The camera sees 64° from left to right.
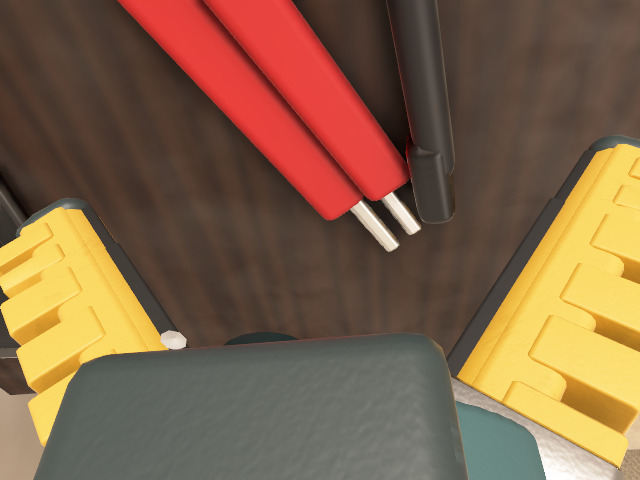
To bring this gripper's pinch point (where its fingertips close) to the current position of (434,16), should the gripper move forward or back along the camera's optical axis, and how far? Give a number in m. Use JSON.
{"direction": "forward", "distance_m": 0.029}

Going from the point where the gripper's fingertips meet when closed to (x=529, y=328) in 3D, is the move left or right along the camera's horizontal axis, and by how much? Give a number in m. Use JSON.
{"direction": "right", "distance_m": 0.030}

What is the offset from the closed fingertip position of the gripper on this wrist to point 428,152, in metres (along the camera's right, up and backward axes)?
(0.038, 0.026, -0.064)

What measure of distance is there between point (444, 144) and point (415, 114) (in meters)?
0.018

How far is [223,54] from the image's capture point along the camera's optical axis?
0.571ft

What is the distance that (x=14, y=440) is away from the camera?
156.2 cm

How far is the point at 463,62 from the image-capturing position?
187 millimetres

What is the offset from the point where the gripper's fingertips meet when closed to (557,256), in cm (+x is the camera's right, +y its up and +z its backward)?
(3.8, -1.0, 4.0)

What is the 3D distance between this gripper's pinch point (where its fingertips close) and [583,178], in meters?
0.057

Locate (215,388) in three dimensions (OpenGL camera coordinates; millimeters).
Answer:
(-8, -11, -39)

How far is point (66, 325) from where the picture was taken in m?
0.096

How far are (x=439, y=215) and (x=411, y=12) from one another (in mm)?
88

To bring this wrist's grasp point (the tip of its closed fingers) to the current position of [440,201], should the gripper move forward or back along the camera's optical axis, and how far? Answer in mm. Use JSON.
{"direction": "forward", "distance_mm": 81}

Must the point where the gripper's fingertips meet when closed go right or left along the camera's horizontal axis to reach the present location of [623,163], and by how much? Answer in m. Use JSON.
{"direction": "right", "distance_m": 0.057}

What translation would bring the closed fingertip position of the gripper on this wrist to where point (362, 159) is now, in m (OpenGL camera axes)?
(0.014, 0.025, -0.073)

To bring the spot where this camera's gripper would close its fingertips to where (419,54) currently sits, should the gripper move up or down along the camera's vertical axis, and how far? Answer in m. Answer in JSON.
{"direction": "up", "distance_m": 0.053}

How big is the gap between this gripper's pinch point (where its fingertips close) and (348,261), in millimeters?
142

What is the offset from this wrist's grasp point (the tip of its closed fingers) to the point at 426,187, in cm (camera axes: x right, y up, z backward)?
(3.9, 1.4, -7.6)

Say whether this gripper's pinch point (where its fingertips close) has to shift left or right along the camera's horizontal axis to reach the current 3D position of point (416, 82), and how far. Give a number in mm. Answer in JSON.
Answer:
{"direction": "right", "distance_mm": 29}
